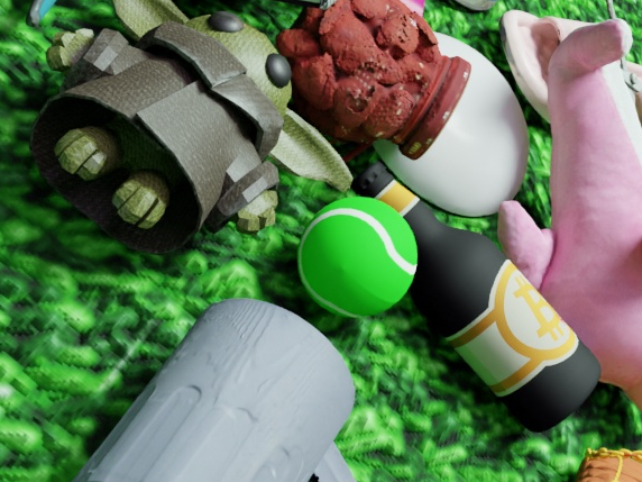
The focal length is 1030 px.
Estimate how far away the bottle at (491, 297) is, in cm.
60.9
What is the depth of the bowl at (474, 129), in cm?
71.5
